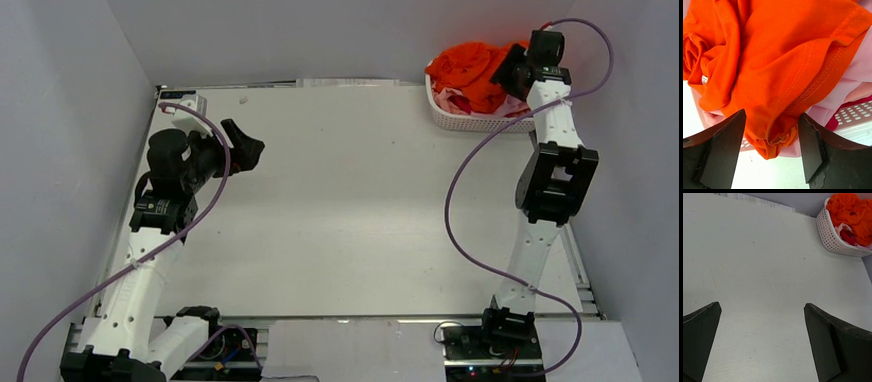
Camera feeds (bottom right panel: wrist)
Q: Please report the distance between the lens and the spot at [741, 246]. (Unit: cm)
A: Its depth is about 47.3 cm.
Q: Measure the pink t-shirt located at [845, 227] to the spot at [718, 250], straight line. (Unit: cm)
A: Somewhere around 49.0 cm.
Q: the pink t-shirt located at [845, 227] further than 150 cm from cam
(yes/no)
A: No.
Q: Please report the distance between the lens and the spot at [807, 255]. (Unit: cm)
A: It's 61.2 cm away.
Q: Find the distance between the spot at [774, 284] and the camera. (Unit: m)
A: It's 0.490 m away.
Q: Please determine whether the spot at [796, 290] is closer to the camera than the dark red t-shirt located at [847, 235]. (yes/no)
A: Yes.
